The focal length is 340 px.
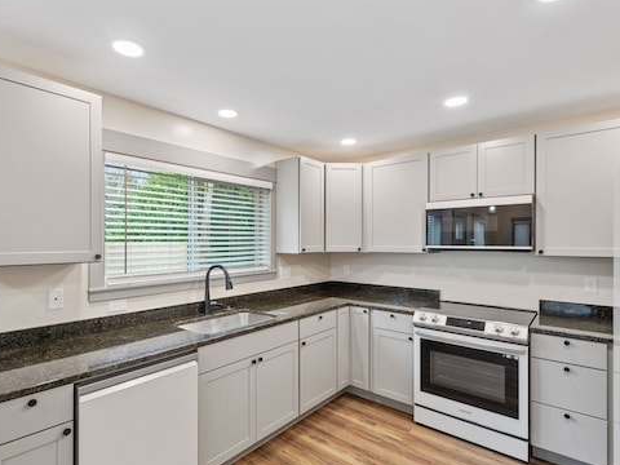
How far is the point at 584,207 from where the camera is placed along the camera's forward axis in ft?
8.33

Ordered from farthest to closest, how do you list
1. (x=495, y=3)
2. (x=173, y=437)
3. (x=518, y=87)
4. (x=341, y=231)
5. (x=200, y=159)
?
(x=341, y=231), (x=200, y=159), (x=518, y=87), (x=173, y=437), (x=495, y=3)

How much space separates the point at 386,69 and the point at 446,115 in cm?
100

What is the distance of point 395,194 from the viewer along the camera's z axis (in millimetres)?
3423

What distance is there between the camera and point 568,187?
2.59 m

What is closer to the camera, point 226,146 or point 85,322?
point 85,322

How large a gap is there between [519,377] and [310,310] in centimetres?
155

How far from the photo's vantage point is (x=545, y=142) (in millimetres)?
2677

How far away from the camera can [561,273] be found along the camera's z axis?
2.84 m

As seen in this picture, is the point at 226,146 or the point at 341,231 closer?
the point at 226,146

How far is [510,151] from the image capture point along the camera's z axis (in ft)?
9.25

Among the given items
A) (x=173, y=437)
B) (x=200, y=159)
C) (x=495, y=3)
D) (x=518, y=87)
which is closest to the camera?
(x=495, y=3)

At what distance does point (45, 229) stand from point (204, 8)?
131 centimetres

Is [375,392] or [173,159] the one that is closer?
[173,159]

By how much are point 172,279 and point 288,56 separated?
171 cm

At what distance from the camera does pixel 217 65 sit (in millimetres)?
1894

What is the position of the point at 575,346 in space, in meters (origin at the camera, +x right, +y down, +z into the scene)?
(1.71, 0.74, 2.31)

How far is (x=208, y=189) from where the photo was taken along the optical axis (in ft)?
9.38

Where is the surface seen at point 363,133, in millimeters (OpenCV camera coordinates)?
(481, -906, 3216)

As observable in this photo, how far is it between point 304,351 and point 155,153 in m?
1.90

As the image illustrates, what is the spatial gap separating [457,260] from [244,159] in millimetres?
2222

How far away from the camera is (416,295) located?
356 cm

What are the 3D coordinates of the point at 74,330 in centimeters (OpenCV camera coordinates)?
(-143, 59, 198)
